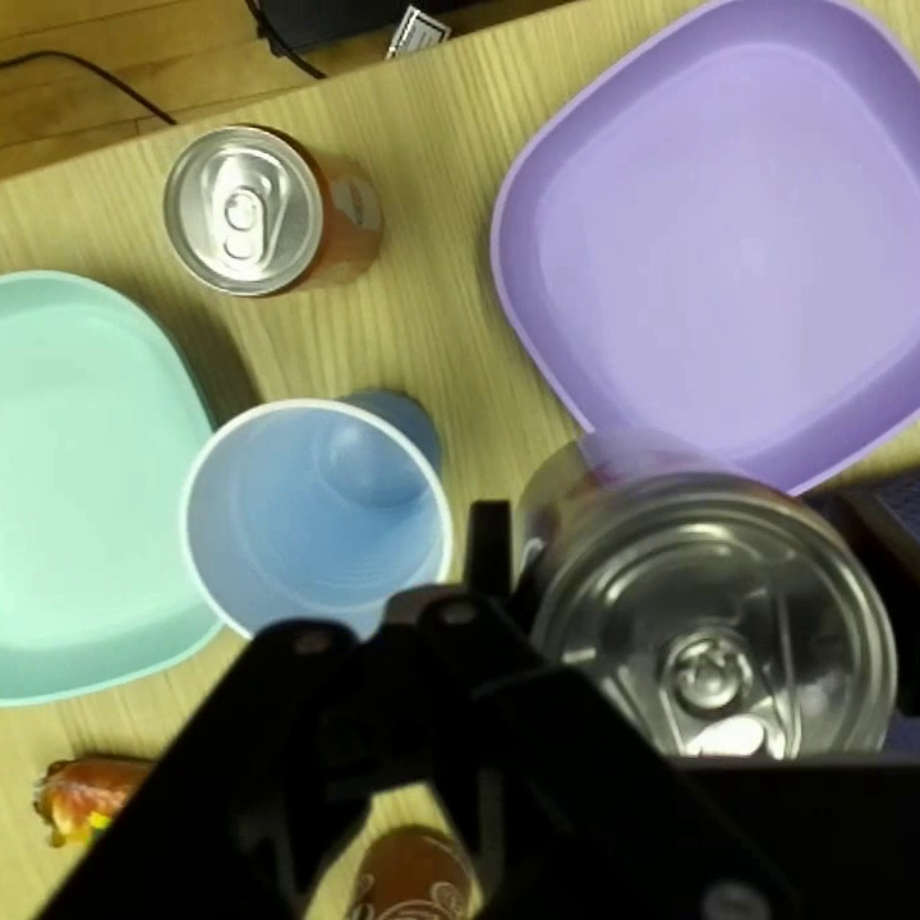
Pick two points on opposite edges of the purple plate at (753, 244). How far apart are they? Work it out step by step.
True span ≈ 19.2 cm
Edge pixels: (618, 62), (883, 438)
Span in pixels = sqrt((883 - 618)^2 + (438 - 62)^2) = 460 px
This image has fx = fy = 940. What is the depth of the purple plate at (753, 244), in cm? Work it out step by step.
Distance from the camera = focal length * true span / span in pixels = 940 * 19.2 / 460 = 39.2 cm
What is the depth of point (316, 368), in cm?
42.3
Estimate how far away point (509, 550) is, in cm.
14.4
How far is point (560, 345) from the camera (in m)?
0.402
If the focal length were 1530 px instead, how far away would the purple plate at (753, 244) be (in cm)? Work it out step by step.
Distance from the camera = focal length * true span / span in pixels = 1530 * 19.2 / 460 = 63.9 cm
